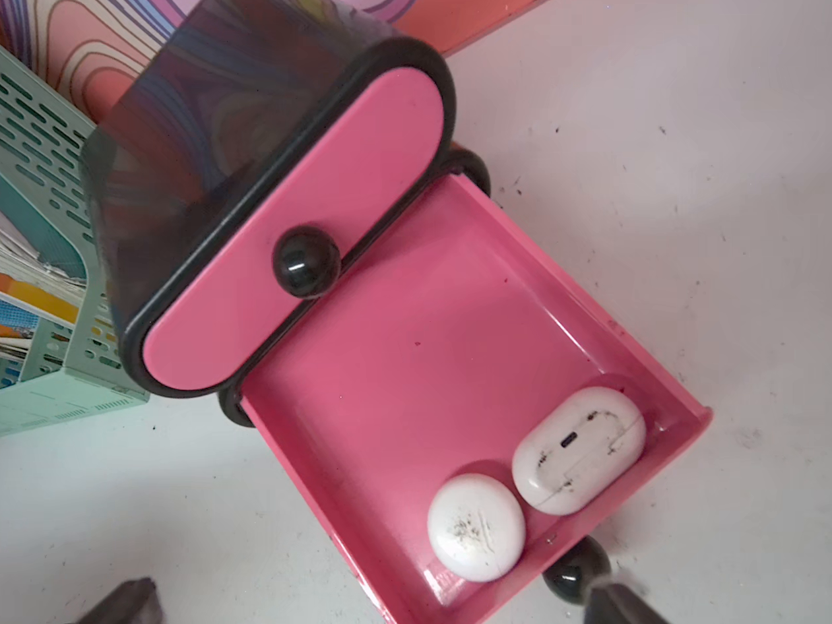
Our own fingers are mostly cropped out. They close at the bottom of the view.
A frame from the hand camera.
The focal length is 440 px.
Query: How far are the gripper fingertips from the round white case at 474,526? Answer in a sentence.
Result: The round white case at 474,526 lies roughly 139 mm from the fingertips.
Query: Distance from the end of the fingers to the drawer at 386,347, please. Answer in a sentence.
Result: Measured at the fingertips, my distance to the drawer at 386,347 is 184 mm.
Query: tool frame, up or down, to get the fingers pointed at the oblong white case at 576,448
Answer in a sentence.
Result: In gripper coordinates, pointing straight at the oblong white case at 576,448 requires the gripper to move down.
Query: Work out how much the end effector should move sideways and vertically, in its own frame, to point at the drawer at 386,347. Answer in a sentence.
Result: In the end effector's frame, pointing the fingers straight at the drawer at 386,347 calls for a shift of 1 mm right and 28 mm down.
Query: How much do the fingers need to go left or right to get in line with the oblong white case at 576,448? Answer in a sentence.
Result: The lateral offset of the oblong white case at 576,448 from the gripper fingertips is 91 mm right.
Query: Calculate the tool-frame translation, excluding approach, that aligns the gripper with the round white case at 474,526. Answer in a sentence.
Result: Aligning the claw with the round white case at 474,526 in the tool frame takes 45 mm right and 83 mm down.
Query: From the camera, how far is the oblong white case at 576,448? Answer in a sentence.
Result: As far as I can tell, the oblong white case at 576,448 is 211 mm from the camera.
